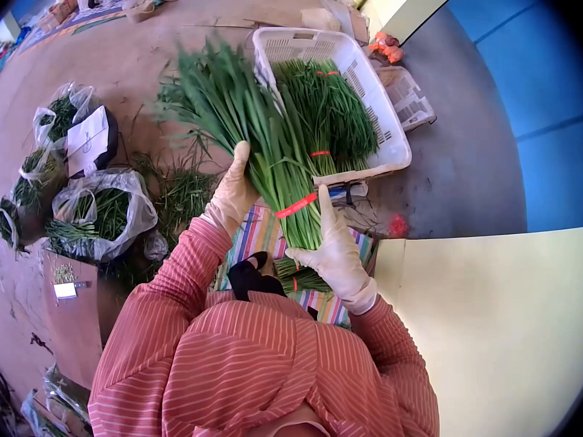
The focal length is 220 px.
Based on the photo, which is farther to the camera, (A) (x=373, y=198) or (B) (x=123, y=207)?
(A) (x=373, y=198)

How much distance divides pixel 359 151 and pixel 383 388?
2.862ft

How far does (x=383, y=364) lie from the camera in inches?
11.26

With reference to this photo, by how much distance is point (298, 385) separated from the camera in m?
0.16

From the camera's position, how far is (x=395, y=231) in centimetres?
145.3

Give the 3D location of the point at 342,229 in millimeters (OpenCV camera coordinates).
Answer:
(80, 17, 343)

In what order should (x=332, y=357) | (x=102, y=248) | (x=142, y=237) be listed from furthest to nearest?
(x=142, y=237), (x=102, y=248), (x=332, y=357)

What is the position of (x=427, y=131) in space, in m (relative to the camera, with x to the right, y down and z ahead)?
(1.304, -0.827, 1.724)

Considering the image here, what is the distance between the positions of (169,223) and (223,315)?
1079 millimetres

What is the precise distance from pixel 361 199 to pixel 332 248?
1227 millimetres

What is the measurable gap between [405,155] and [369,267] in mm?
893

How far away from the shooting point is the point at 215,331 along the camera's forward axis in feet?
0.64

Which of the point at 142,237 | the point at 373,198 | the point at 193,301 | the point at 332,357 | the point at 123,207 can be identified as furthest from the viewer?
the point at 373,198

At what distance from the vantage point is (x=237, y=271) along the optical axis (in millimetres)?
1076

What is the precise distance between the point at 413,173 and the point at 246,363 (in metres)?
1.96

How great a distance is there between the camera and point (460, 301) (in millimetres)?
641

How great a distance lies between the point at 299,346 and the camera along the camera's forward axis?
0.714 ft

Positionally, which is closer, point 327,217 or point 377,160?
point 327,217

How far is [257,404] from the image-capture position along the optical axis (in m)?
0.14

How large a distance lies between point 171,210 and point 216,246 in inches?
38.14

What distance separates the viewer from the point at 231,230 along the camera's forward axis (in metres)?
0.36

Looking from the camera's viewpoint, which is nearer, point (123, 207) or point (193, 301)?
point (193, 301)

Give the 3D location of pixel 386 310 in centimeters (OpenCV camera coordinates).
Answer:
(15.1, 14.3, 30.8)
